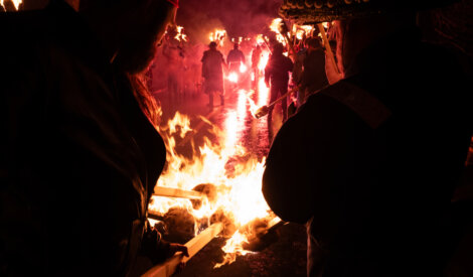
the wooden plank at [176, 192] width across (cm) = 7.1
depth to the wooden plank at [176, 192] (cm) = 299.1
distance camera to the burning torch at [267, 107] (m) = 4.034
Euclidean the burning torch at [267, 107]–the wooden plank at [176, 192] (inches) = 64.3
